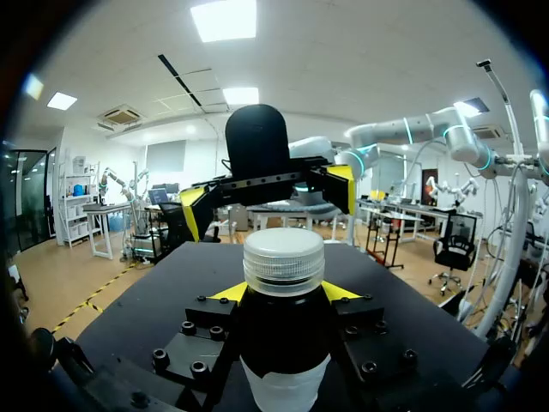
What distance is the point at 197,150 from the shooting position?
13.623ft

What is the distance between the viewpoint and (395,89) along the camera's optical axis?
5.767 feet

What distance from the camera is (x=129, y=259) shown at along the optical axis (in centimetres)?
186.8

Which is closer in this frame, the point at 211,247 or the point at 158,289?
the point at 158,289

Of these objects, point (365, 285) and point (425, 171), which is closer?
point (365, 285)

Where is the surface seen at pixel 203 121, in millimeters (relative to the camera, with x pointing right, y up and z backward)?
(-1526, 1800, -3065)

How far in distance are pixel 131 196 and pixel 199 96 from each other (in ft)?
5.979

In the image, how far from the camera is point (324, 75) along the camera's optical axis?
1824 mm

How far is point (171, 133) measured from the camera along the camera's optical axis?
3467 mm

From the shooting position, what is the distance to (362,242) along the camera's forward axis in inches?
133.60

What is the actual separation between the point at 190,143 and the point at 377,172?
5121mm

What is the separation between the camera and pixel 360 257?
0.562m

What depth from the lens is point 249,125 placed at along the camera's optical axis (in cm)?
18.4

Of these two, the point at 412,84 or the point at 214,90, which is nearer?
the point at 412,84

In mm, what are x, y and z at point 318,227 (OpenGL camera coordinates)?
(976, -407, -4586)

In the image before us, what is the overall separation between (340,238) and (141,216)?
365.6cm

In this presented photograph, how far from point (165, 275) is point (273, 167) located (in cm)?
41.3
